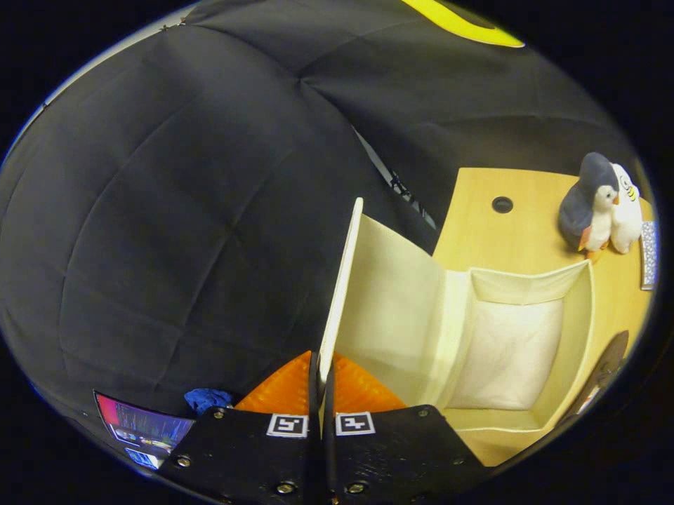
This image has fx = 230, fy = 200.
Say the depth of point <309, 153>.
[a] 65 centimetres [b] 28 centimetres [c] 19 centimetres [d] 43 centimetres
a
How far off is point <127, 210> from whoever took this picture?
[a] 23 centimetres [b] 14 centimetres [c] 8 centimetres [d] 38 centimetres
d
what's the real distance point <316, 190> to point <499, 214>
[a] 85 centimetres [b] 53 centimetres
b
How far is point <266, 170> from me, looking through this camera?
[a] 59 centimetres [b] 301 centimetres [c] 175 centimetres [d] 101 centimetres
a
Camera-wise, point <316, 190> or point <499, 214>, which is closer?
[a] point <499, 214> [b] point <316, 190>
a
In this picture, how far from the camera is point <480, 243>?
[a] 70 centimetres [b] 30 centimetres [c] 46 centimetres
c
